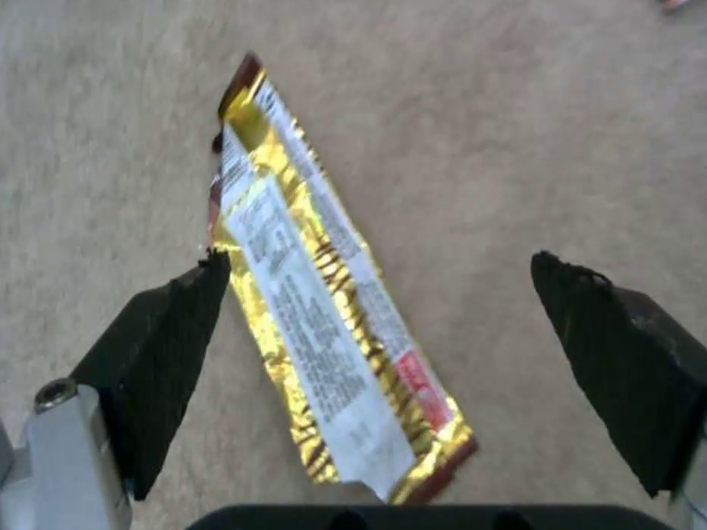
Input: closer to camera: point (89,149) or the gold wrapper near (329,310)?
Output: The gold wrapper near (329,310) sits closer.
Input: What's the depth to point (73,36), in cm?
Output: Approximately 25.4 cm.
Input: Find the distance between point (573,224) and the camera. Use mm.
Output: It's roughly 215 mm from the lens.
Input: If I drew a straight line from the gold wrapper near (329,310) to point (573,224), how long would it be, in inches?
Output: About 5.8 in apart.
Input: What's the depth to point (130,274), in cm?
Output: It's roughly 21.9 cm from the lens.
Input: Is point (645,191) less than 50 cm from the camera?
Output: yes
